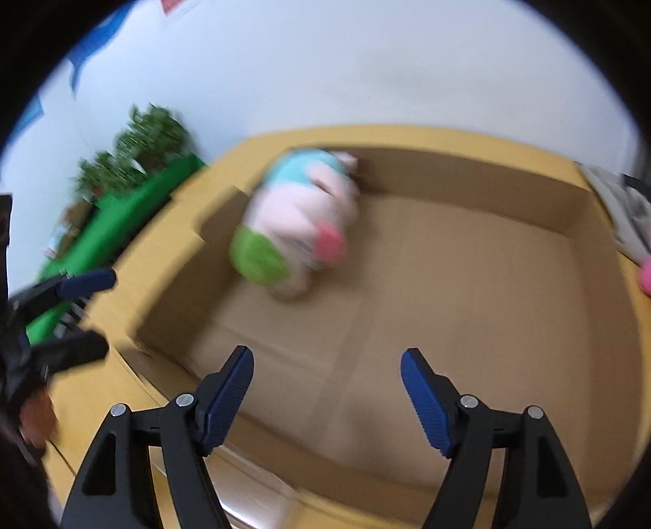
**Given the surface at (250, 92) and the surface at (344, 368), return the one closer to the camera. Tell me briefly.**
It looks like the surface at (344, 368) is nearer.

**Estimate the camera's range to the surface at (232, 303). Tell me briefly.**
Depth: 26.0 cm.

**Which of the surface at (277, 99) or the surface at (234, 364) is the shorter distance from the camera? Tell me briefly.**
Looks like the surface at (234, 364).

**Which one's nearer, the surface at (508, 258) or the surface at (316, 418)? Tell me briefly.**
That would be the surface at (316, 418).

